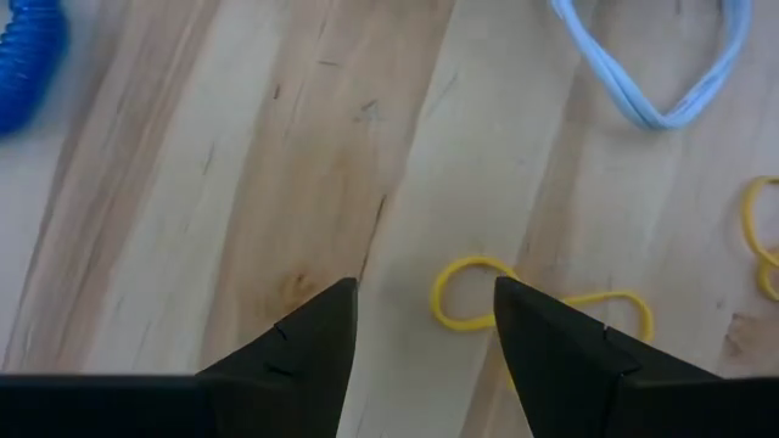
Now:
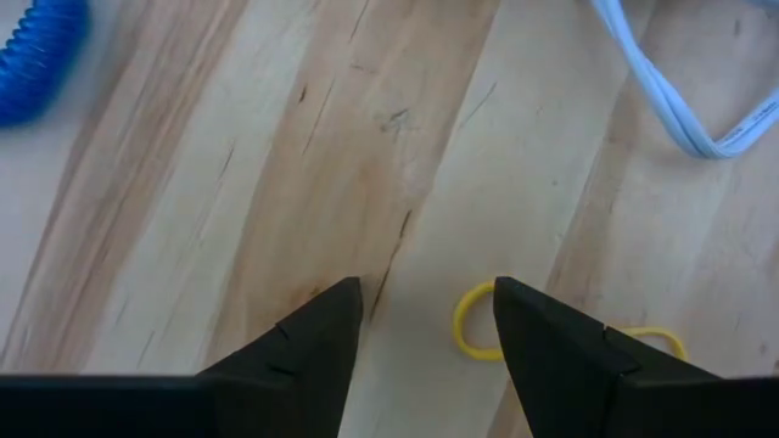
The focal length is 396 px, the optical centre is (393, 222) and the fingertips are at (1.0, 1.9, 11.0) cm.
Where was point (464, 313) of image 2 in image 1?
[442, 288]
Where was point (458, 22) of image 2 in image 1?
[419, 17]
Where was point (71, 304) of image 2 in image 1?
[69, 303]
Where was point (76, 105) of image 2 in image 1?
[60, 112]
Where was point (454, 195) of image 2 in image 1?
[425, 179]
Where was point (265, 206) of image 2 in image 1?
[248, 199]
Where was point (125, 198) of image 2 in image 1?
[114, 200]
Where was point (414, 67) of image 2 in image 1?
[380, 61]
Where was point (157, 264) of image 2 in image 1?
[149, 261]
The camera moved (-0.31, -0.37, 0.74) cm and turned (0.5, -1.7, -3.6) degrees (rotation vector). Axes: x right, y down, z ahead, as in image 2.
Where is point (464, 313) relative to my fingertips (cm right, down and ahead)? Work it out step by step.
Match in image 1: (442, 288)
Lens distortion: small
Corrected for the turn = (442, 288) rotated by (-0.5, 1.7, 3.6) degrees = (450, 295)
Disparity in y = 295 − 313 = -18 px
Pixels from centre = 295 − 222 = 73 px
Depth = (focal length × move down − pixels from centre × move ahead) ÷ disparity = (396 × (-0.37) − 73 × 0.74) ÷ (-18) = (-146.52 − 54.02) ÷ (-18) = -200.54 ÷ (-18) = 11.1 cm
Right of the camera = (x − centre x) × depth ÷ focal length = (464 − 393) × 11.1 ÷ 396 = 2.0 cm
Down from the camera = (y − centre y) × depth ÷ focal length = (313 − 222) × 11.1 ÷ 396 = 2.6 cm
Offset = (right, down, depth) − fingertips = (2.0, 2.6, 11.1) − (1.0, 1.9, 11.0) = (1.0, 0.7, 0.1) cm
Is that point where the fingertips would close? yes
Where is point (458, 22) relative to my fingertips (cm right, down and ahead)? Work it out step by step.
Match in image 1: (419, 17)
Lens distortion: small
Corrected for the turn = (419, 17) rotated by (-0.5, 1.7, 3.6) degrees = (443, 23)
Disparity in x = 443 − 458 = -15 px
Pixels from centre = 443 − 393 = 50 px
Depth = (focal length × move right − pixels from centre × move ahead) ÷ disparity = (396 × (-0.31) − 50 × 0.74) ÷ (-15) = (-122.76 − 37) ÷ (-15) = -159.76 ÷ (-15) = 10.7 cm
Right of the camera = (x − centre x) × depth ÷ focal length = (458 − 393) × 10.7 ÷ 396 = 1.8 cm
Down from the camera = (y − centre y) × depth ÷ focal length = (22 − 222) × 10.7 ÷ 396 = -5.4 cm
Offset = (right, down, depth) − fingertips = (1.8, -5.4, 10.7) − (1.0, 1.9, 11.0) = (0.8, -7.3, -0.3) cm
Is that point where the fingertips would close? no
